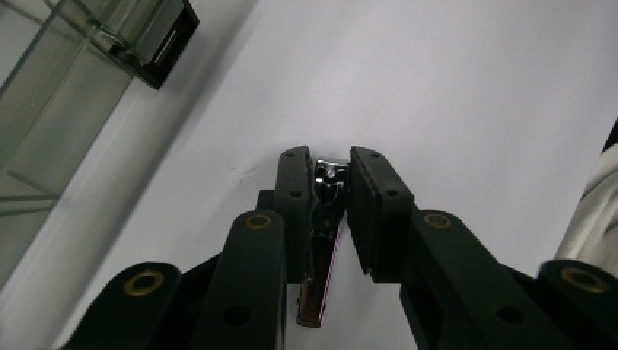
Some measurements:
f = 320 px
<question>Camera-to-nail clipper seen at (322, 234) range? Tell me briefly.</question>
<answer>Depth: 9.6 centimetres.</answer>
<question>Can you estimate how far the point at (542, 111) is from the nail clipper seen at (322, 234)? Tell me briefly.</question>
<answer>Around 10.4 centimetres, point to point.</answer>
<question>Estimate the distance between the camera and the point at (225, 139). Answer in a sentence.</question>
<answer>I'd estimate 10.9 centimetres.</answer>
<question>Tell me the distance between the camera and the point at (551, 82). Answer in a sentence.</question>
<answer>The depth is 12.7 centimetres.</answer>
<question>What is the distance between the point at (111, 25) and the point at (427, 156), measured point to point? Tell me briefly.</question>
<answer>Around 10.5 centimetres.</answer>
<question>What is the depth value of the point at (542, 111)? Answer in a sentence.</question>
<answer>That's 12.6 centimetres.</answer>
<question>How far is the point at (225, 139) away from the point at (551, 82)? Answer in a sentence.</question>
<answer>It comes to 13.1 centimetres.</answer>
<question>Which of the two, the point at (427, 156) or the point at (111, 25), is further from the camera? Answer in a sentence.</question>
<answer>It's the point at (427, 156).</answer>
